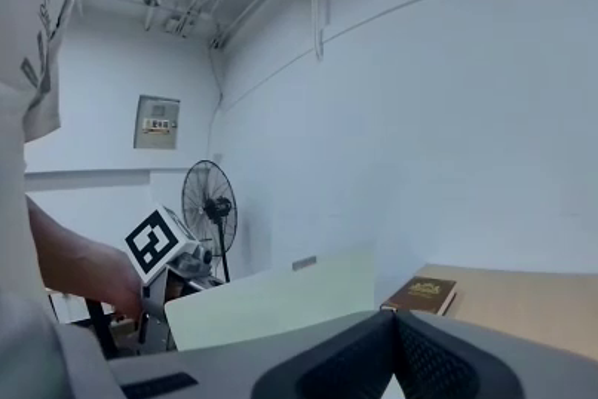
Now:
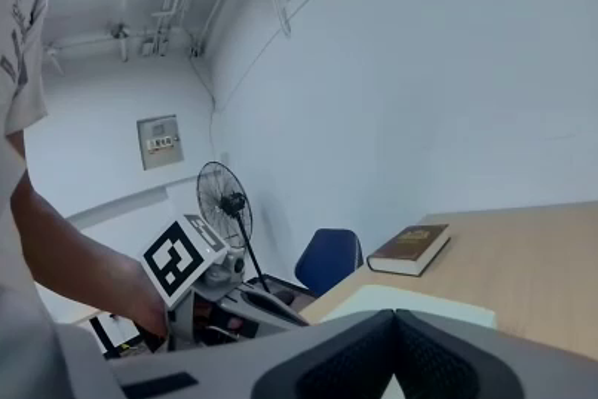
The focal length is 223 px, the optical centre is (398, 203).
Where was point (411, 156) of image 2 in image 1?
[421, 206]
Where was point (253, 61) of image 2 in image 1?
[274, 71]
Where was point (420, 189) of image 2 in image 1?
[423, 238]
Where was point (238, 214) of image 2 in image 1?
[220, 220]
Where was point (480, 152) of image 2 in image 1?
[488, 215]
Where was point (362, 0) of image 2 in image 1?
[403, 47]
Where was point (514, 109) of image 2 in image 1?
[526, 182]
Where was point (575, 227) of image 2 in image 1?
[569, 297]
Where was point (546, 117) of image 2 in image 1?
[553, 195]
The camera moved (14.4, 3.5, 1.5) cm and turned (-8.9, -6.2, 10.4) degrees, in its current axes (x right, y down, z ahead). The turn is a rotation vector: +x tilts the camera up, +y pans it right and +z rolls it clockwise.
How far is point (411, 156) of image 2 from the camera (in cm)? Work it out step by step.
Same point in image 1: (421, 206)
Lens distortion: small
With the camera's turn undone = (421, 206) rotated by (8.9, 6.2, -10.4) degrees = (443, 164)
Disparity in x = 443 − 411 = 32 px
Pixels from centre = 443 − 398 = 45 px
Depth = (focal length × move right − pixels from centre × move ahead) ÷ disparity = (223 × 14.4 − 45 × 1.5) ÷ 32 = (3211.2 − 67.5) ÷ 32 = 3143.7 ÷ 32 = 98.2 cm
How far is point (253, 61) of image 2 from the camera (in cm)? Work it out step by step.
Same point in image 1: (274, 71)
Lens distortion: too large to triangulate
Depth by eye ≈ 146.0 cm
